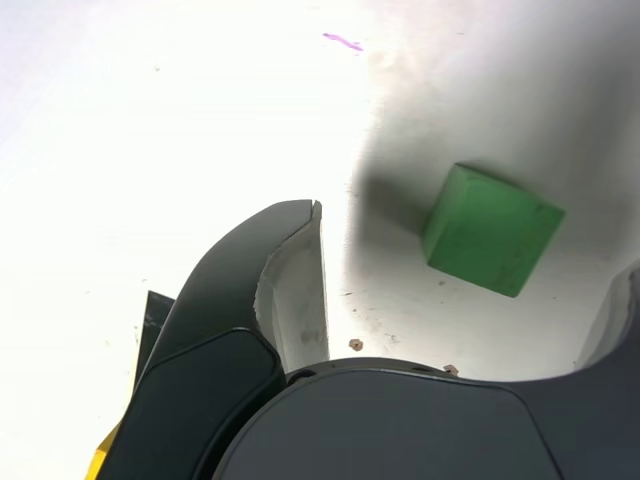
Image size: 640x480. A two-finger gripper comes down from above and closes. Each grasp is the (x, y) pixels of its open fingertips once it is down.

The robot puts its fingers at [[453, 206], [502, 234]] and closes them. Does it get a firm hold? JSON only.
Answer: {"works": false, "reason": "too_narrow"}

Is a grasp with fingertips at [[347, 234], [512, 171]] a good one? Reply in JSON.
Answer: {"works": false, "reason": "finger_hits_object"}

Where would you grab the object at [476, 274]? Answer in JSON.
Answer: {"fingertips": [[394, 244], [569, 191]]}

